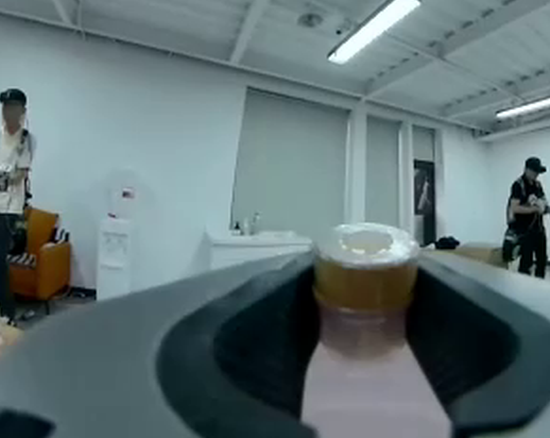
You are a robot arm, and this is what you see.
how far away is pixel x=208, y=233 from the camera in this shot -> about 3.100 m
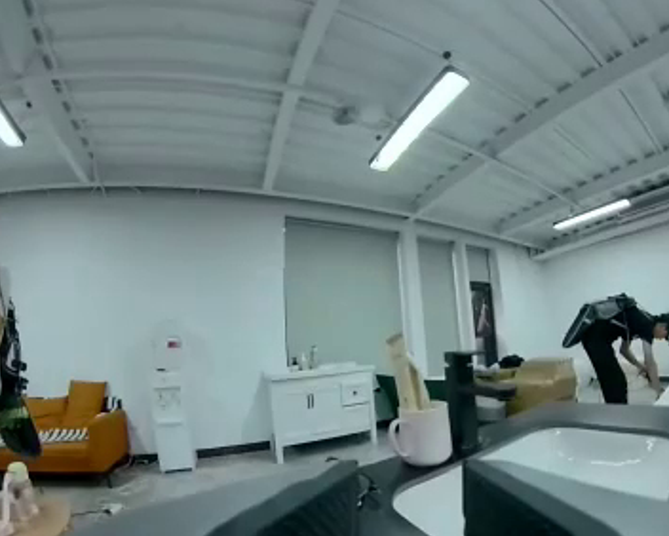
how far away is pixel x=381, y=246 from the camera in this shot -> about 3.662 m
